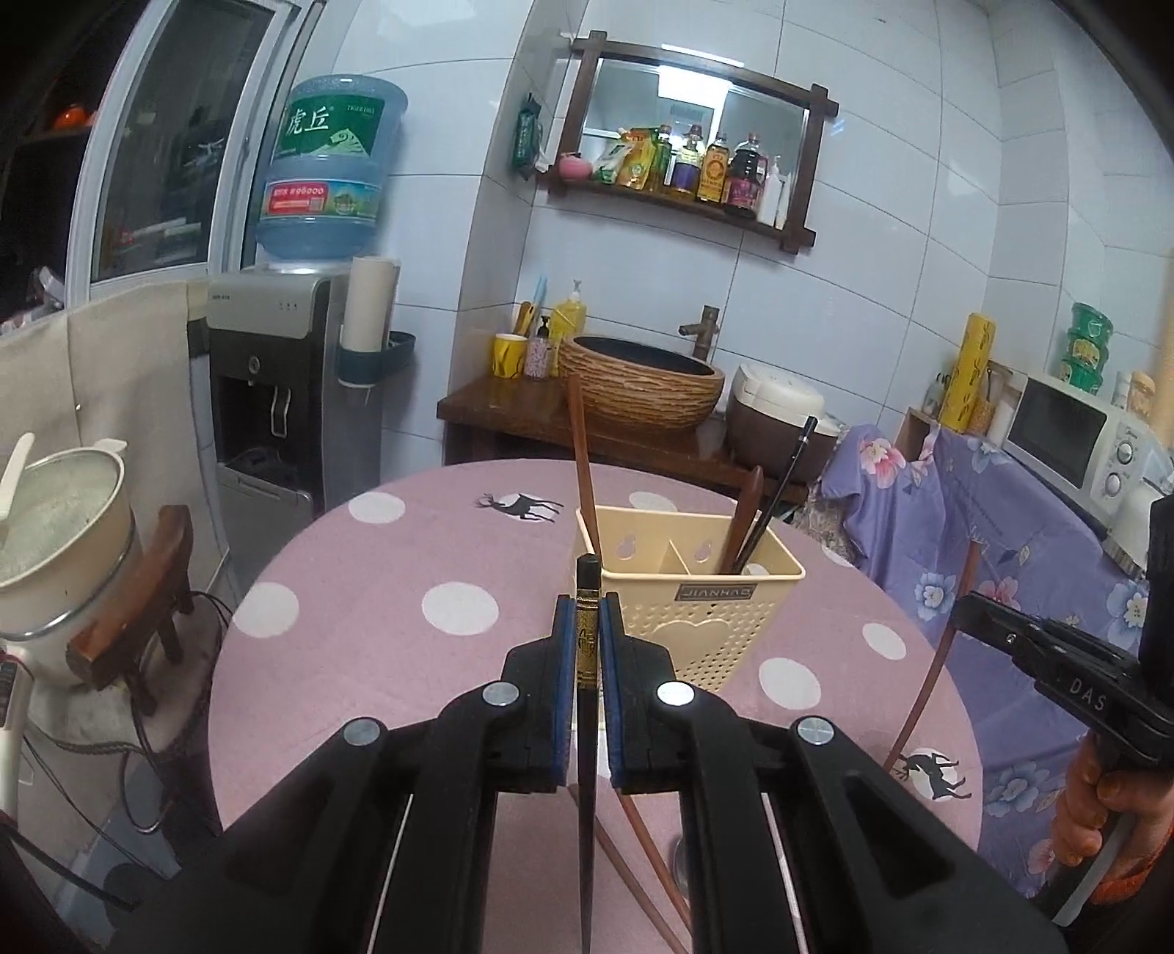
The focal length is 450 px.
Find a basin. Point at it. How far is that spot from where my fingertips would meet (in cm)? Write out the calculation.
Where the fingertips would meet: pixel (587, 609), depth ≈ 13.1 cm
Basin: pixel (633, 382), depth ≈ 85.3 cm
Ahead = object depth − fingertip depth = 85.3 − 13.1 = 72.2 cm
Right of the fingertips ≈ 8.8 cm
Down from the fingertips ≈ -24.7 cm
Total distance = √(ahead² + right² + down²) = √(72.2² + 8.8² + (-24.7)²) = 76.8 cm
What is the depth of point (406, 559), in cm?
43.2
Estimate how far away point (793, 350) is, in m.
1.176
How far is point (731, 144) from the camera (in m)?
0.907
